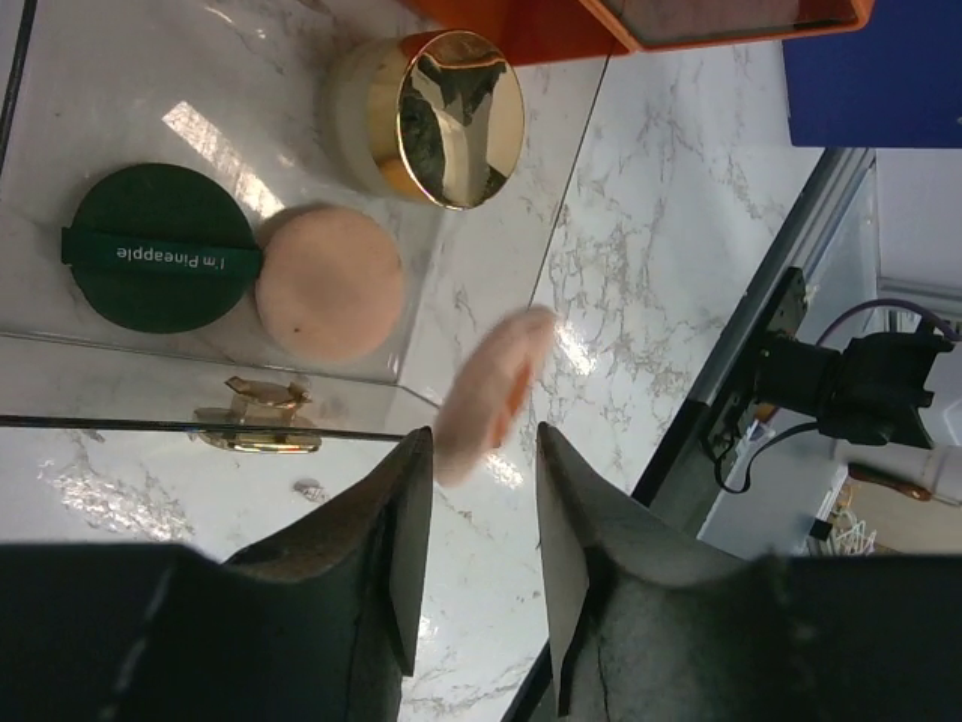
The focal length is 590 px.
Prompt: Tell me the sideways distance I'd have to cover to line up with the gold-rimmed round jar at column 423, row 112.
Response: Left: 1.9 centimetres

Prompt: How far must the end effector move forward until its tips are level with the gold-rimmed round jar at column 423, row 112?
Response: Approx. 9.4 centimetres

